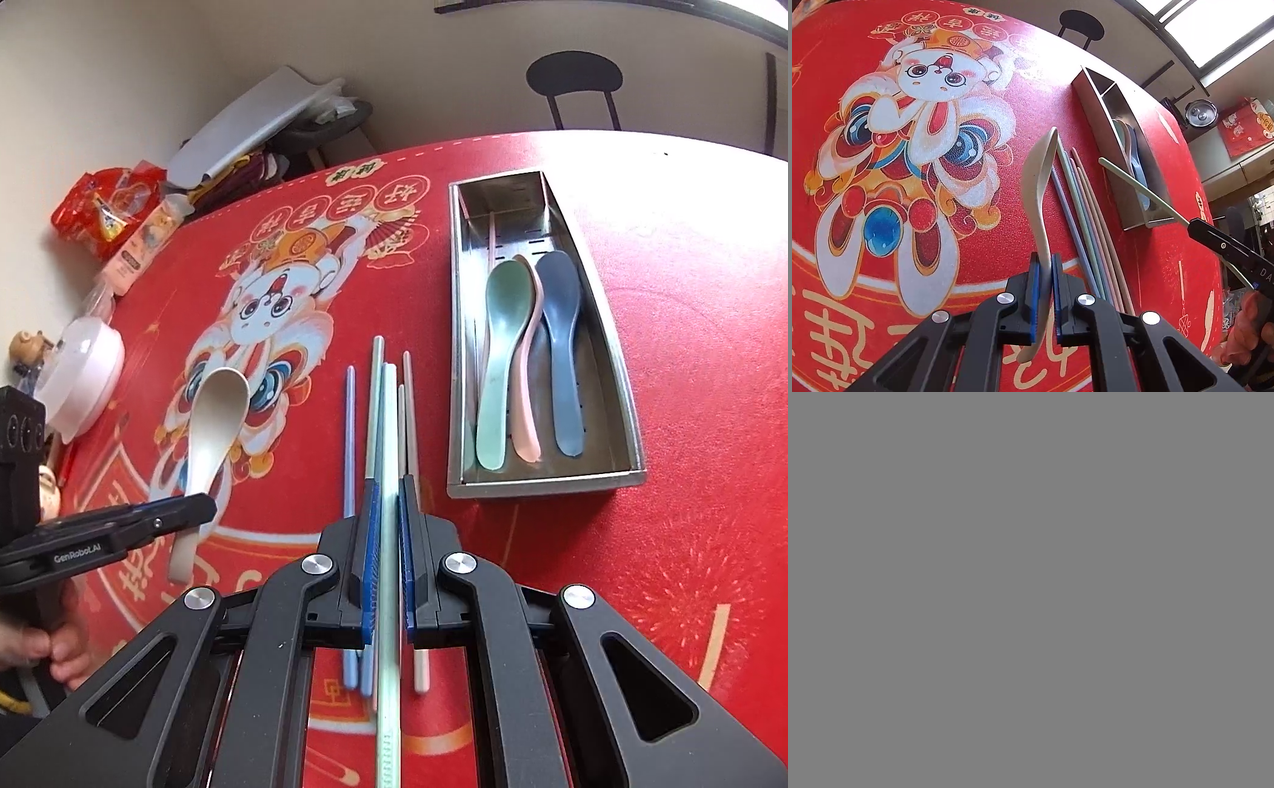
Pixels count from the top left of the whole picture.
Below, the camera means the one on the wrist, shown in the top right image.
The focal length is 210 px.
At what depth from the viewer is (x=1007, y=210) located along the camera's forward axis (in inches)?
7.54

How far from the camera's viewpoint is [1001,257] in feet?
0.56

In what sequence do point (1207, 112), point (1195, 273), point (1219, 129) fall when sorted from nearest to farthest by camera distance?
point (1195, 273), point (1207, 112), point (1219, 129)

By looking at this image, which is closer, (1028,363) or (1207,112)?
(1028,363)

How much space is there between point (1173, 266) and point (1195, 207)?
0.24m

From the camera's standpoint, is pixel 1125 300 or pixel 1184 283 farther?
pixel 1184 283

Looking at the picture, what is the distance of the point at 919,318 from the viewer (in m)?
0.12

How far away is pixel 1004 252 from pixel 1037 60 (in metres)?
0.33

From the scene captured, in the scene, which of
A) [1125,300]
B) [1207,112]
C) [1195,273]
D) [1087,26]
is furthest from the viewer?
[1207,112]

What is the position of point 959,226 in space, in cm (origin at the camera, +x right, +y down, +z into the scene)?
(-6.0, 2.4, 16.5)

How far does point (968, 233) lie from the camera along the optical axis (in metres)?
0.17

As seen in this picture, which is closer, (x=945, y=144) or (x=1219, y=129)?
(x=945, y=144)

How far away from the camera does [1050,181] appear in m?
0.23

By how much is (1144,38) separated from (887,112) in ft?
4.66

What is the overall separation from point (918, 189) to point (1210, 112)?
1.75 metres

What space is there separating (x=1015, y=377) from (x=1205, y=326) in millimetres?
444

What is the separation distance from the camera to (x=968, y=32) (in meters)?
0.28

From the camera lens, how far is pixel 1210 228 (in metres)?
0.14

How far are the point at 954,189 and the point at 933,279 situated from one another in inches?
3.03

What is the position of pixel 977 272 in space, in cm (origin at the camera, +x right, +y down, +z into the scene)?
(-4.5, 6.0, 15.7)

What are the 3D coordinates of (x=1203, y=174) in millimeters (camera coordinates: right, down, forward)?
(1470, -204, 1388)

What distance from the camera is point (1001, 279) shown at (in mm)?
163

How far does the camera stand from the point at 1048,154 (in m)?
0.12
